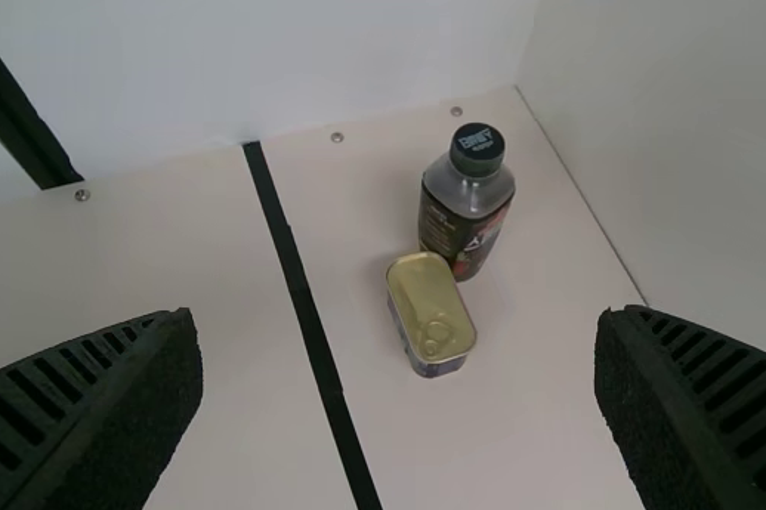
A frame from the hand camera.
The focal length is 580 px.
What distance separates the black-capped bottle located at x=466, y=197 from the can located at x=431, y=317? Approximately 10.5 cm.
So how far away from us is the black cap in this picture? About 42.3 cm from the camera.
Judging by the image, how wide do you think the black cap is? Around 3.9 cm, I'd say.
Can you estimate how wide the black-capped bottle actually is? Somewhere near 7.1 cm.
